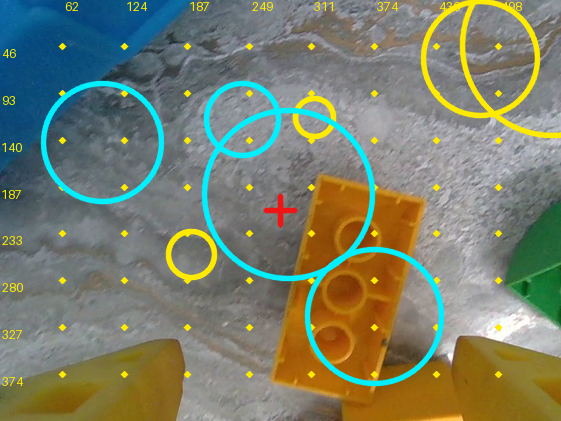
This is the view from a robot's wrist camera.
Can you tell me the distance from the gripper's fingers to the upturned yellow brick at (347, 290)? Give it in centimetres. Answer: 2.7 cm
